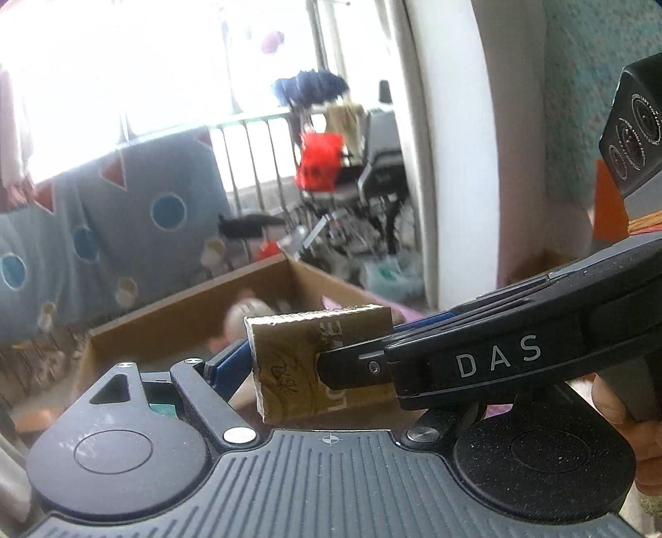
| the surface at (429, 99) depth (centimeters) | 94.6 |
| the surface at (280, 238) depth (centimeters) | 165.2 |
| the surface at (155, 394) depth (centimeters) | 8.4 |
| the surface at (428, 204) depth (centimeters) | 113.8 |
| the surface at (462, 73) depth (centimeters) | 78.9 |
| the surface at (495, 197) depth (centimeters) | 89.4 |
